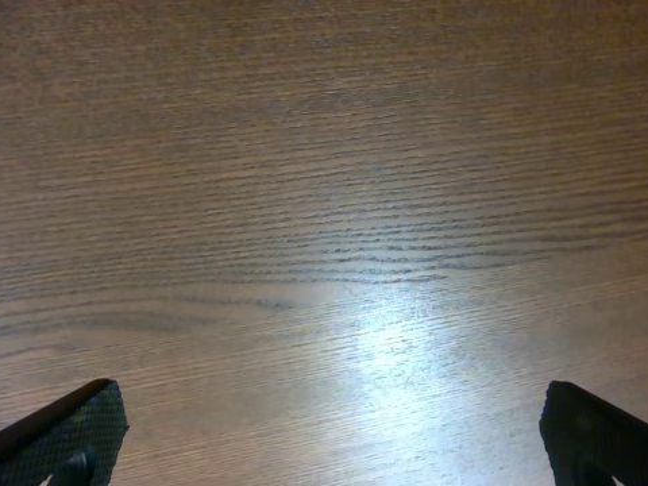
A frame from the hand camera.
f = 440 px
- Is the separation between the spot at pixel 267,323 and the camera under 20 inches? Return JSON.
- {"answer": true}
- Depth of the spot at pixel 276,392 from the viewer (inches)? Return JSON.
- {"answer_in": 8.7}
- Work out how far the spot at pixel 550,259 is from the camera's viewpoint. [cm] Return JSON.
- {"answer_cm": 22.3}
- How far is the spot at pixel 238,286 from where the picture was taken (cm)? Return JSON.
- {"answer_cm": 19.5}
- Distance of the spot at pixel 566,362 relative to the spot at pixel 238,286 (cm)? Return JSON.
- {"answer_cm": 19.7}
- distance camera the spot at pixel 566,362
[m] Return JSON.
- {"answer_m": 0.255}
